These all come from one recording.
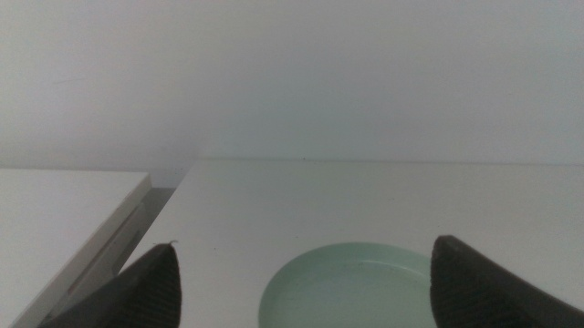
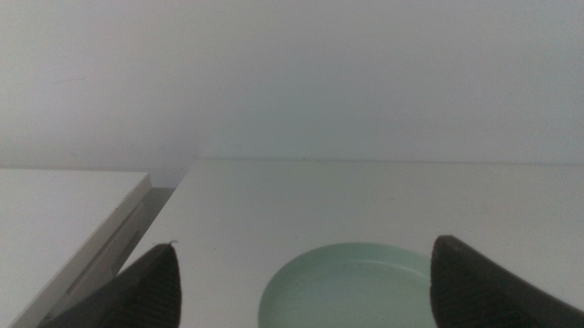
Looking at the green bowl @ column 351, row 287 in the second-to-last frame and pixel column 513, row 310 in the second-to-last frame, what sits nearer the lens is pixel column 513, row 310 in the second-to-last frame.
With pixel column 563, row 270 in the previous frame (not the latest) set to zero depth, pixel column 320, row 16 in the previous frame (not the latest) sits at 15.4 cm.
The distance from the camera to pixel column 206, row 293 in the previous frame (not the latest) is 37.9 cm.
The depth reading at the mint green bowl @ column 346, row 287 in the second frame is 38.3 cm.
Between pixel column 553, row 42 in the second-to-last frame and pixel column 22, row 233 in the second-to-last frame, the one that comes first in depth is pixel column 22, row 233 in the second-to-last frame.
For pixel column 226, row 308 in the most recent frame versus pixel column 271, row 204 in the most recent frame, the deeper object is pixel column 271, row 204 in the most recent frame.
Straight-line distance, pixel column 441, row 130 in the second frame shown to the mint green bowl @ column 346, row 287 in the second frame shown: 33.3 cm.
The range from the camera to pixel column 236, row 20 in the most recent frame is 56.6 cm.
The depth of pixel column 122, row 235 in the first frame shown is 53.0 cm.
